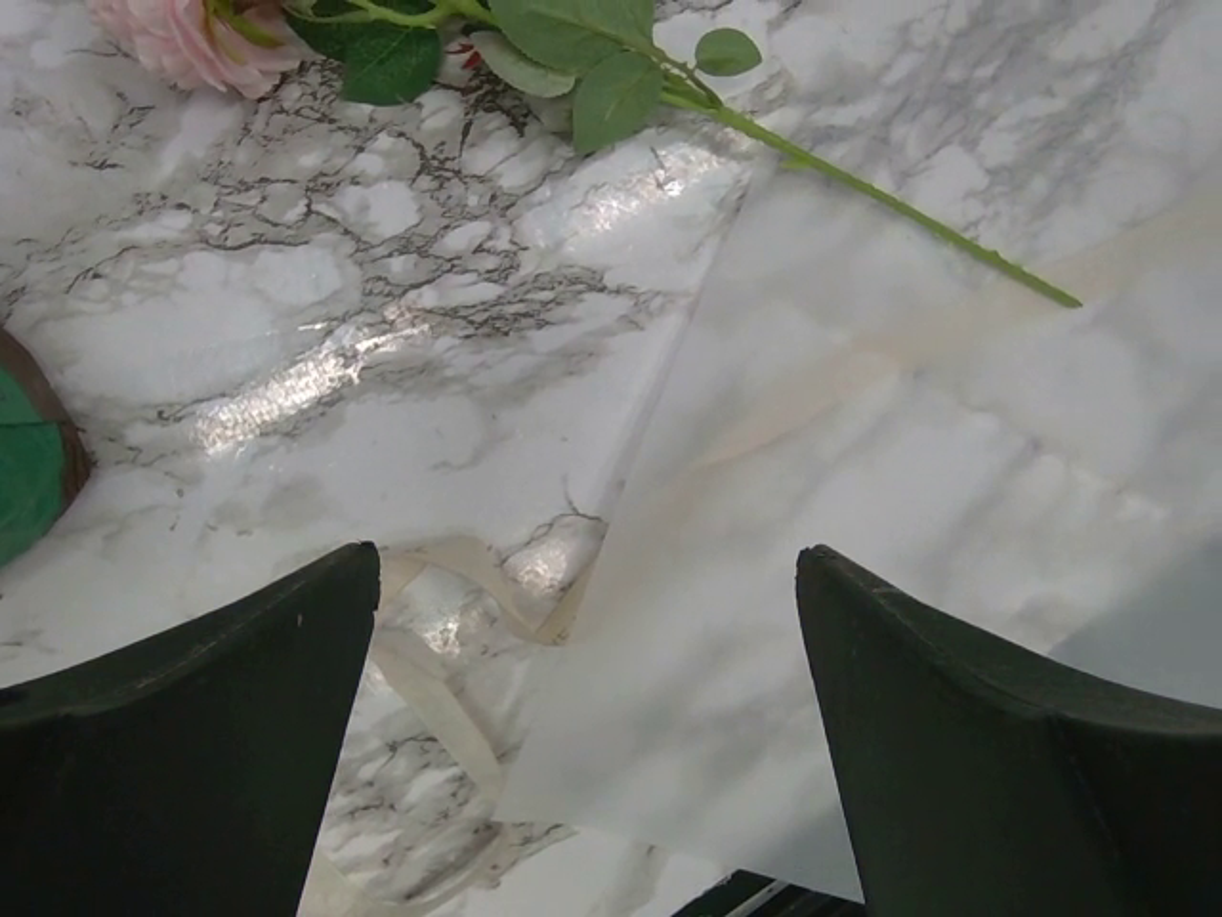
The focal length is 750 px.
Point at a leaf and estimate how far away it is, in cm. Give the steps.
Position in the image: (617, 96)
Opposite edges: (574, 141), (653, 61)
Apparent size = √((653 - 574)² + (141 - 61)²) = 112 px
Physical size ≈ 4.1 cm
Distance = focal length × physical size / apparent size = 750 × 4.1 / 112 = 27.5 cm
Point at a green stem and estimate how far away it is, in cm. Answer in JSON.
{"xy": [722, 115], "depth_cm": 31.5}
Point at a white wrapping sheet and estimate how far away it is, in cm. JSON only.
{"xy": [1003, 449], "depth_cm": 39.1}
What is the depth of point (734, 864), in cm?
38.2
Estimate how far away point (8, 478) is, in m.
0.229
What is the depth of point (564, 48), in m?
0.268
